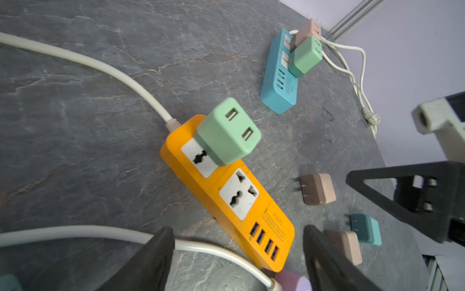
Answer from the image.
Query: What's the distance from my viewpoint to the blue power strip (cm)? Format: JSON
Result: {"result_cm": 24.6}
Query: What would you say the width of the green plug at (226,133) is (cm)? Format: JSON
Result: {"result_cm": 4.8}
Query: What's the distance from my viewpoint to the mint plug at (306,56) (cm)? Format: JSON
Result: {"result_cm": 24.6}
Query: Quick one: the green plug at (226,133) or the salmon plug at (308,31), which is farther out from the camera? Format: JSON
Result: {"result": "salmon plug"}
Query: What's the 3D distance the salmon plug at (308,31) to the blue power strip at (276,83) (cm)? Format: JSON
Result: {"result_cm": 10.3}
